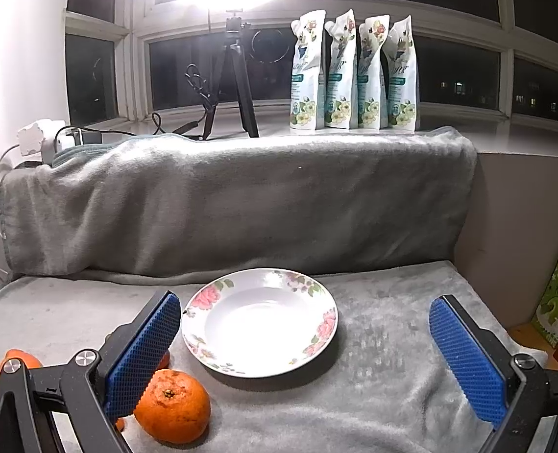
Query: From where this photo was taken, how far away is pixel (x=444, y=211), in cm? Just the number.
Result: 39.8
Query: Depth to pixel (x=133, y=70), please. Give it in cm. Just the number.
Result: 95.3
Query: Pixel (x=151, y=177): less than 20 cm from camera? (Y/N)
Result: N.
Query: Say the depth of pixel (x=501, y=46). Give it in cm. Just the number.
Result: 87.2
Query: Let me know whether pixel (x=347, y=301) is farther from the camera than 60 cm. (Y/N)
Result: N.
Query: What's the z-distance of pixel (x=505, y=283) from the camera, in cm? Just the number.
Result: 49.0
